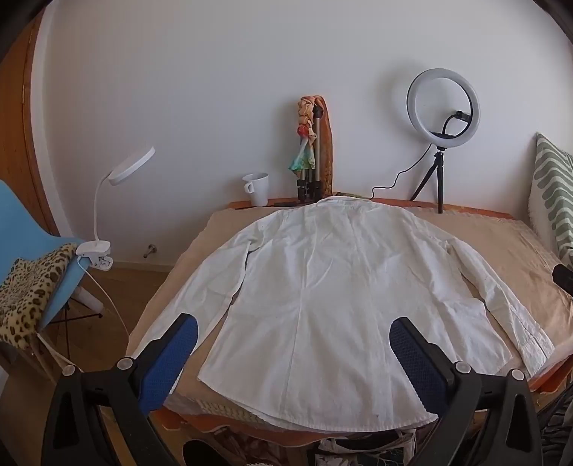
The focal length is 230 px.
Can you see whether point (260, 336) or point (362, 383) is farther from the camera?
Point (260, 336).
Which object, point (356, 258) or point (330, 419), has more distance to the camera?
Point (356, 258).
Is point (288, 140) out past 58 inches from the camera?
No.
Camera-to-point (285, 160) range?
~28.5 inches.
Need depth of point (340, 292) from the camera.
~14.4 inches.
